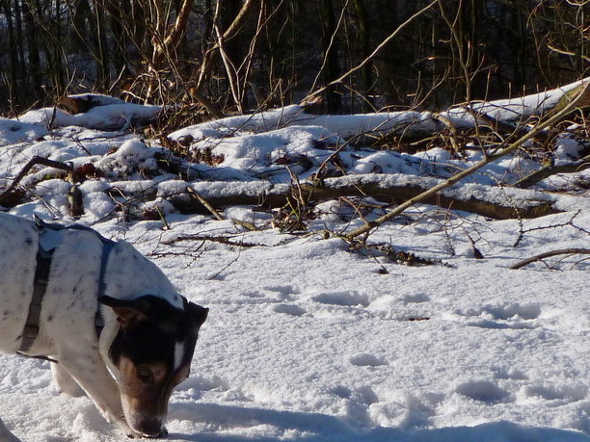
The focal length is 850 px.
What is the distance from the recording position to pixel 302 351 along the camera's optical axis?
12.9 ft

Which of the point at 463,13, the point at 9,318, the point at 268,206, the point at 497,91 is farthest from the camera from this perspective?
the point at 497,91

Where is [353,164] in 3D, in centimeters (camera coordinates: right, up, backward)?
(48, 47, -716)

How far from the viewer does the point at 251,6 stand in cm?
903

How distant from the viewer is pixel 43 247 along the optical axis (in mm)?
3323

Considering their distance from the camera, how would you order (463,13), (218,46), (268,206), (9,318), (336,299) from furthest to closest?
1. (463,13)
2. (218,46)
3. (268,206)
4. (336,299)
5. (9,318)

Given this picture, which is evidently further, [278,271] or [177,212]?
[177,212]

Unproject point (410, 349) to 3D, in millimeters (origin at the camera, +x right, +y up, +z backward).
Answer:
(526, -591, -3941)

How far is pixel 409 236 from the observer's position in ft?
19.7

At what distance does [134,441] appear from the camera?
3140mm

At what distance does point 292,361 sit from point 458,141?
4.46 m

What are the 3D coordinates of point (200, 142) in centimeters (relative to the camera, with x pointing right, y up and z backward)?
(-86, 72, -768)

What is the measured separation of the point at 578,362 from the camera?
3768mm

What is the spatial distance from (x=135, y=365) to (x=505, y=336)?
183 cm

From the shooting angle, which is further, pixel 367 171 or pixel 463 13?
pixel 463 13

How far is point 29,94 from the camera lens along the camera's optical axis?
67.0 feet

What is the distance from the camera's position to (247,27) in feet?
60.3

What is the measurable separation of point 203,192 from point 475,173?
2.29 metres

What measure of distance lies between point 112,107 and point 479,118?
358cm

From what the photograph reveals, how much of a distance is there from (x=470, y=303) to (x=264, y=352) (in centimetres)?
124

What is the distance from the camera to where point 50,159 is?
7.08 metres

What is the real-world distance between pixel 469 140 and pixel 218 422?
524cm

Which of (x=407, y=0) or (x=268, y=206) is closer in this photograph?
(x=268, y=206)
